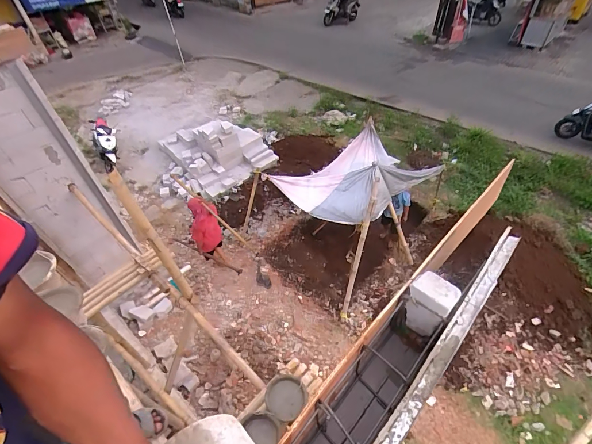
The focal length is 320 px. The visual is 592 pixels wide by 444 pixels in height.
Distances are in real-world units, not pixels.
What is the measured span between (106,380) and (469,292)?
0.84 m

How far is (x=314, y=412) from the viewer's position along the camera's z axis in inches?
28.27

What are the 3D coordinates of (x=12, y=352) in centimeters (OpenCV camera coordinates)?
(-26.9, 12.4, 30.8)

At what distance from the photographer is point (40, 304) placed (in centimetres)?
33.3

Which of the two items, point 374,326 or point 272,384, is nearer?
point 374,326

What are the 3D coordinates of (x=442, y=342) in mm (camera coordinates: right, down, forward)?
(356, 292, 785)

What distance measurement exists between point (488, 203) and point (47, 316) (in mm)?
1311

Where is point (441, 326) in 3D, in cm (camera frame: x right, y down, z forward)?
(37.9, 27.4, 84.8)

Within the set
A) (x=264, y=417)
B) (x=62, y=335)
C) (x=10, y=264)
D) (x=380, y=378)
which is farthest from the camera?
(x=264, y=417)

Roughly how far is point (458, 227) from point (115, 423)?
40.24 inches

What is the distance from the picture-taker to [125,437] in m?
0.36

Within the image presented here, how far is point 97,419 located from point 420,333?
828 mm

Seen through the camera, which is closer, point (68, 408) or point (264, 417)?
point (68, 408)

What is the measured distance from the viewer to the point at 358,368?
0.94 metres

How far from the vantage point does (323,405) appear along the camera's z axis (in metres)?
0.72

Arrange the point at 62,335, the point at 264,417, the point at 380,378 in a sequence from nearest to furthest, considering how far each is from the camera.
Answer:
the point at 62,335, the point at 380,378, the point at 264,417

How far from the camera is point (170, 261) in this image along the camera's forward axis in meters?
2.62

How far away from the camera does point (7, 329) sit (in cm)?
28.5

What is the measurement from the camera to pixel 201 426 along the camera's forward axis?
563 millimetres

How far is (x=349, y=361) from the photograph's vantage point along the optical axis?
2.570ft

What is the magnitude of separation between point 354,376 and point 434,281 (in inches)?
13.92

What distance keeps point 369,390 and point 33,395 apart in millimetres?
806

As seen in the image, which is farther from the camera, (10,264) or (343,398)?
(343,398)
